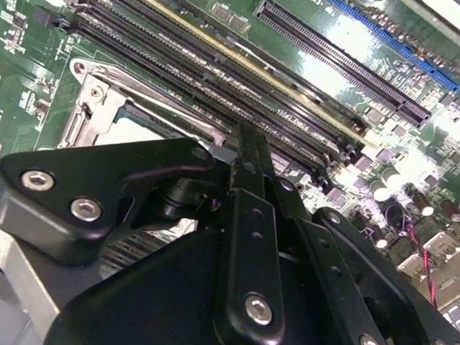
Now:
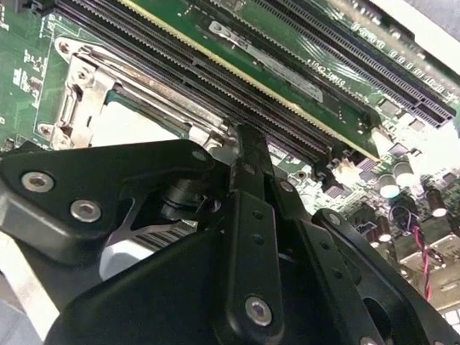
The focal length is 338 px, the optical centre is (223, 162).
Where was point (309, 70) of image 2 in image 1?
[305, 83]
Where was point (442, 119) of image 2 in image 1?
[421, 119]
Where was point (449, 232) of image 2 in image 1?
[438, 230]
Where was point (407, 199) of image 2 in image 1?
[397, 203]
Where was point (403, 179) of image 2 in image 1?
[393, 181]
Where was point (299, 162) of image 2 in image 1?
[298, 174]
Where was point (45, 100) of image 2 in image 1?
[49, 123]
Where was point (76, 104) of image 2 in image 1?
[83, 124]
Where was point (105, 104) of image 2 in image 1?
[113, 121]
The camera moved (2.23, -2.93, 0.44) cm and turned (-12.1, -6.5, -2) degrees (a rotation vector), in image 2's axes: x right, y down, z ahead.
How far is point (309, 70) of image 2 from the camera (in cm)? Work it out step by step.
In image 1: (305, 83)
Lens distortion: small
With the camera's turn undone = (305, 83) rotated by (12.1, 6.5, 2) degrees = (360, 2)
Shift in y = 2 - 70 = -68 px
Pixels from centre = 2 - 162 = -160 px
Depth = (focal length * move down - pixels from centre * move ahead) / shift = (338 * (-2.93) - (-160) * 0.44) / (-68) = (-990.34 - (-70.4)) / (-68) = -919.94 / (-68) = 13.5 cm
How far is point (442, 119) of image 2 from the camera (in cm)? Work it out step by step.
In image 1: (421, 119)
Lens distortion: small
With the camera's turn undone = (421, 119) rotated by (12.1, 6.5, 2) degrees = (492, 45)
Shift in y = 45 - 119 = -74 px
Pixels from centre = 45 - 162 = -117 px
Depth = (focal length * move down - pixels from centre * move ahead) / shift = (338 * (-2.93) - (-117) * 0.44) / (-74) = (-990.34 - (-51.48)) / (-74) = -938.86 / (-74) = 12.7 cm
